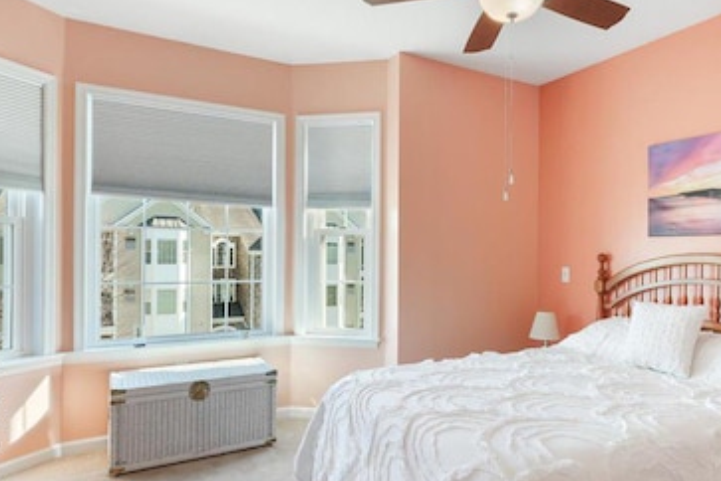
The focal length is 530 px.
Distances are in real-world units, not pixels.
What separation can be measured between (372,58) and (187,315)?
2454mm

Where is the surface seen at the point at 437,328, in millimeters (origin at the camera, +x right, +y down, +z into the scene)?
(645, 708, 4194)

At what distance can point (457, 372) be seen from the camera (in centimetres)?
282

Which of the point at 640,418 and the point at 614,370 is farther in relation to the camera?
the point at 614,370

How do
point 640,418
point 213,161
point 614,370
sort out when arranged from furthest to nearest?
point 213,161, point 614,370, point 640,418

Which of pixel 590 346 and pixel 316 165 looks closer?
pixel 590 346

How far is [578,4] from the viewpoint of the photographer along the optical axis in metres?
2.30

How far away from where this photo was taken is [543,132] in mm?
4597

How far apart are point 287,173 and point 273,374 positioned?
1600 mm

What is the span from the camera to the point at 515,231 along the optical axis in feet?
14.8

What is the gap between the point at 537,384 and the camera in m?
2.55

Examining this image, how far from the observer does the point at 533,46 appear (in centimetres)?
373

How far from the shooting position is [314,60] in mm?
4408

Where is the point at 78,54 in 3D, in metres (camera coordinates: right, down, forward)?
(-1.83, -1.25, 3.97)

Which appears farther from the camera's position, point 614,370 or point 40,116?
point 40,116

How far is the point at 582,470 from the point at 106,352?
3.39 meters

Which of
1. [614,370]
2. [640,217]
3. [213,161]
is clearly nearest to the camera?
[614,370]

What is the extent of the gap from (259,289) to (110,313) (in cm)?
103

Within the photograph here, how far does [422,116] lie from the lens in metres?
4.15

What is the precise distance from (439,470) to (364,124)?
311 centimetres

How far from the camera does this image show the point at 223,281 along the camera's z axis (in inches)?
175

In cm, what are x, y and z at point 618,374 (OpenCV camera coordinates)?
(142, 74, 270)

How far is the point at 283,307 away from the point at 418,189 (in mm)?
1457
